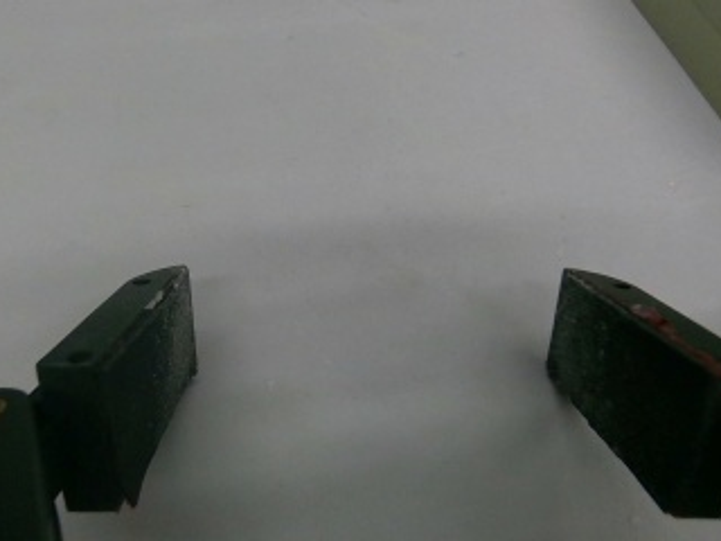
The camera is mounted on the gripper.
What's the camera's distance to the point at (100,206)? Tell me briefly.
Answer: The point at (100,206) lies at roughly 10.8 cm from the camera.
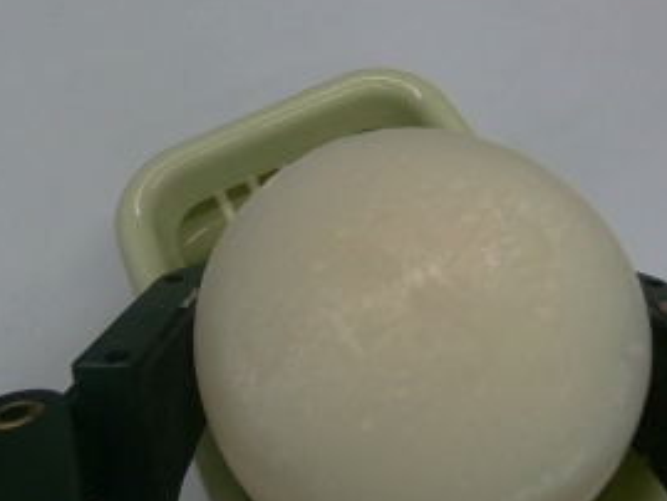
What's the camera's distance to the point at (55,274)? Tell me briefly.
Answer: The point at (55,274) lies at roughly 15.4 cm from the camera.
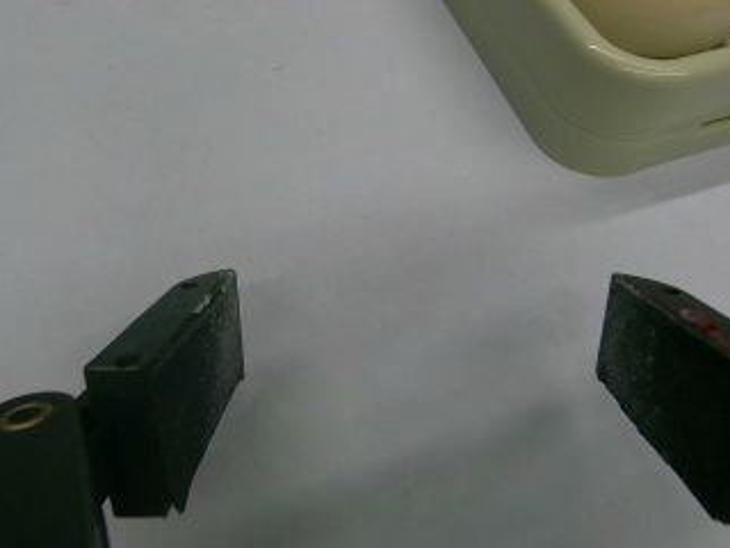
What's the camera's distance to the soap @ (676,23)? Tell me briefly.
Answer: The soap @ (676,23) lies at roughly 12.3 cm from the camera.
